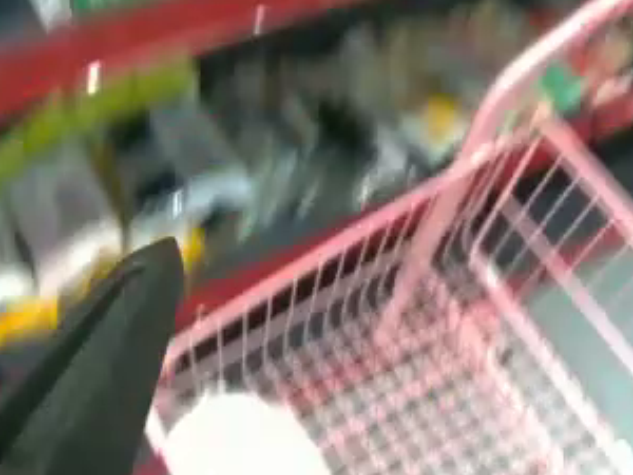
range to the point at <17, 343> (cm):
83.5
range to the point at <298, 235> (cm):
89.6
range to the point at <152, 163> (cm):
84.2
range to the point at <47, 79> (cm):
52.0
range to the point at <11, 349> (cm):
83.1
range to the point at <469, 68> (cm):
100.6
